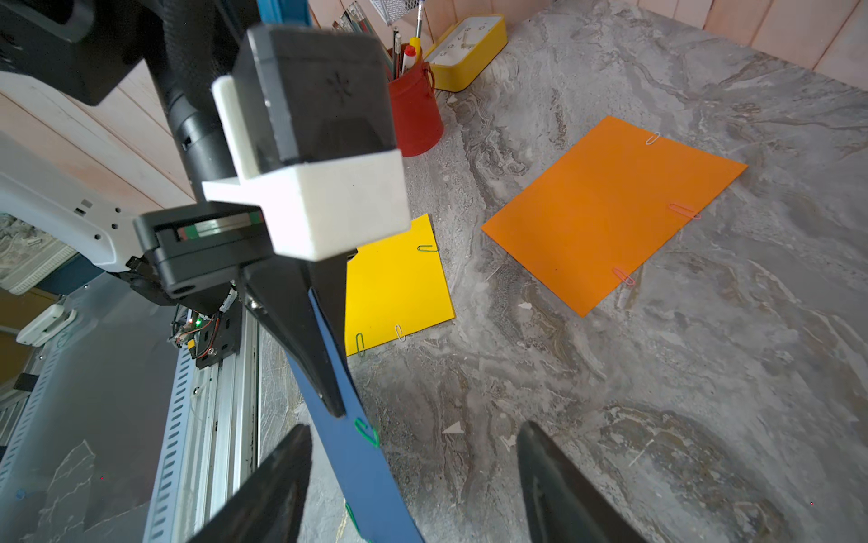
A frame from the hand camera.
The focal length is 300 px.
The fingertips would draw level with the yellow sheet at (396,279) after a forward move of 28.2 centimeters.
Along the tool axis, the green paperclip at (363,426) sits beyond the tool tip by 3.5 centimeters.
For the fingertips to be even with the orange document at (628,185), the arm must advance 27.7 centimeters.
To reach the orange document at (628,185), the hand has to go right.
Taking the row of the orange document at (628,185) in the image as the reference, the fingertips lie below it.
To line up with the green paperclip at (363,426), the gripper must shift left.
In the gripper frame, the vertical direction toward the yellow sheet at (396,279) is down.
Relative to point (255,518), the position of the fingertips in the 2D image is higher.
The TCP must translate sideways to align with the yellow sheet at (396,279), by 3.0 centimeters to the left.
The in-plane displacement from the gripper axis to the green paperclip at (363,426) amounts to 2.6 centimeters to the left and 4.0 centimeters down.
